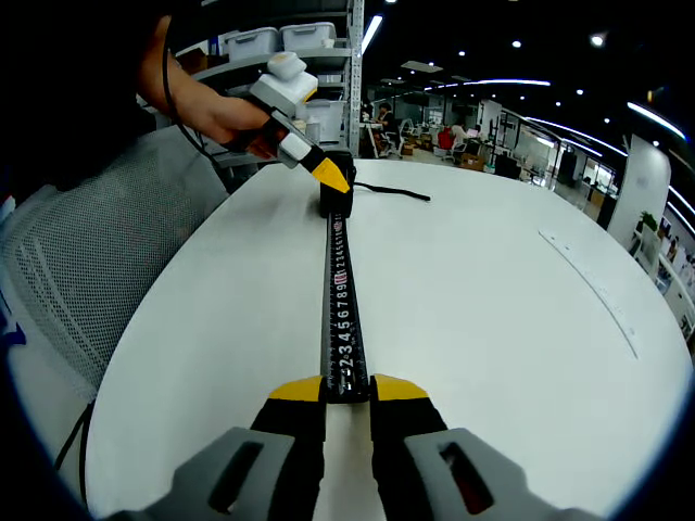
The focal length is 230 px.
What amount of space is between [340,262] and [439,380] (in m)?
0.130

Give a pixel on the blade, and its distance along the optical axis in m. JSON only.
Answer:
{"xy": [342, 315], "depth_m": 0.158}

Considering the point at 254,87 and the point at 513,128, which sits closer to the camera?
the point at 254,87

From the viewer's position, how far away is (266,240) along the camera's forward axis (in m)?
0.255

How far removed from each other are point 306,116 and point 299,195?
95.4cm

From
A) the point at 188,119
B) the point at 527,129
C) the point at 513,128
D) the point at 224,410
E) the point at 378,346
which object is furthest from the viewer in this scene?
the point at 513,128

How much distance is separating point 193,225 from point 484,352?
0.415m

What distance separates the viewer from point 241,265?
0.216 meters

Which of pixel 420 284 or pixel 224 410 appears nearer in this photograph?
pixel 224 410

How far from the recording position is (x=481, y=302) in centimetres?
18.2

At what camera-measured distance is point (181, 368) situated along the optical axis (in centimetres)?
11.9

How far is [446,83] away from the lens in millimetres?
4355

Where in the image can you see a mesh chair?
(99, 262)

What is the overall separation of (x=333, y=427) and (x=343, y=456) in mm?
19

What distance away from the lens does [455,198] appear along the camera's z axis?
399 millimetres

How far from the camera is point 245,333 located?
15.1cm

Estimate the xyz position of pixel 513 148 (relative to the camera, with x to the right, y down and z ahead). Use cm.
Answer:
(407.9, -304.8, 416.6)

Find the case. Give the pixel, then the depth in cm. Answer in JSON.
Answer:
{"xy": [338, 203], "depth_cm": 28.8}

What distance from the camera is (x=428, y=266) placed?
22.3cm

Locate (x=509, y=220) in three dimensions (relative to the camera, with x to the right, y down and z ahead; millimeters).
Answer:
(284, -86, 337)
